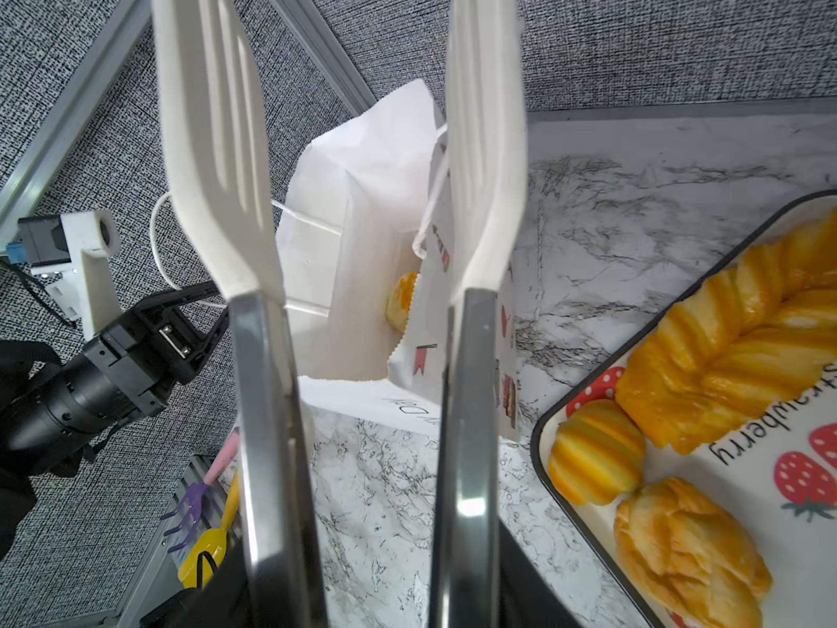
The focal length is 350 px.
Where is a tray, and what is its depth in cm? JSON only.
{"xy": [731, 469], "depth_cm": 28.5}
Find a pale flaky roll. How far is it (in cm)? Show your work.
Location: (689, 557)
Opposite edges: (660, 603), (730, 515)
Apparent size = √((730 − 660)² + (603 − 515)²) = 112 px
Real size ≈ 7.8 cm
Distance from the camera = focal length × real size / apparent size = 350 × 7.8 / 112 = 24.4 cm
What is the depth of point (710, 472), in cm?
29.0
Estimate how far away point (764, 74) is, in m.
0.370
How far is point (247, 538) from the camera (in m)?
0.063
